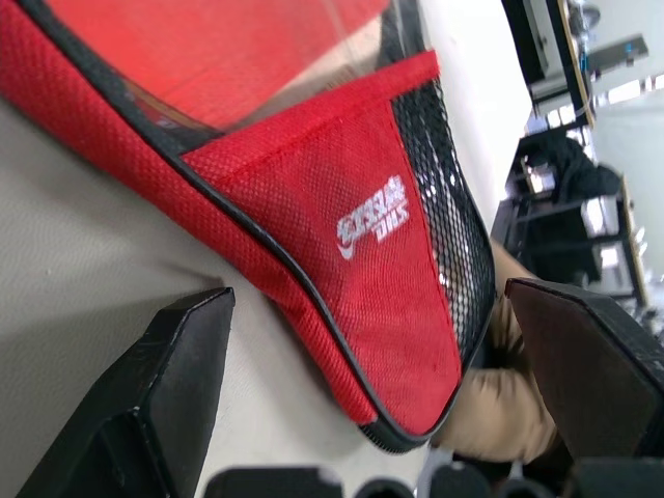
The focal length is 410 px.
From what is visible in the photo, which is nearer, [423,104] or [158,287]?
[158,287]

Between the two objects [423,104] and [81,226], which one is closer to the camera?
[81,226]

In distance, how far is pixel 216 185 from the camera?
88 mm

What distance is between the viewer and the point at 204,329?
80 mm

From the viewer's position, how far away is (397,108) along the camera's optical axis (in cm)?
16.9

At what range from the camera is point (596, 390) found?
0.070 m

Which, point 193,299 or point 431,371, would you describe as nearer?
point 193,299

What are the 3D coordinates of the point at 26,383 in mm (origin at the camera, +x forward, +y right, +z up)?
(76, -57, -25)

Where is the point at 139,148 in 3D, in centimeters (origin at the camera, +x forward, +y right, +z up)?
(7.7, -3.7, 1.9)

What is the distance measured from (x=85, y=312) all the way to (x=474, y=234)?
206 mm

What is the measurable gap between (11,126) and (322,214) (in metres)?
0.071

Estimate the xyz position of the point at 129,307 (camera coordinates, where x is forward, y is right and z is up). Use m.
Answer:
(0.091, -0.045, -0.013)

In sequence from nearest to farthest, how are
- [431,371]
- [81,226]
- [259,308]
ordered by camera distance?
[81,226], [259,308], [431,371]

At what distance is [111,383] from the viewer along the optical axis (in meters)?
0.062

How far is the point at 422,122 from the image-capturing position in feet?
0.620

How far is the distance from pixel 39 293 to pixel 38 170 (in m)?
0.024

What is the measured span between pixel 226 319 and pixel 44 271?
3.6 cm

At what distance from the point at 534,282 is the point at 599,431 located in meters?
0.035

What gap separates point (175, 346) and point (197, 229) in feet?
0.096

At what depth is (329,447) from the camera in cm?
13.5

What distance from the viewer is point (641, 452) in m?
0.060

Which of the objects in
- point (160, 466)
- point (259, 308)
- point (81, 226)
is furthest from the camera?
point (259, 308)

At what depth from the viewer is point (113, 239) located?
88 mm
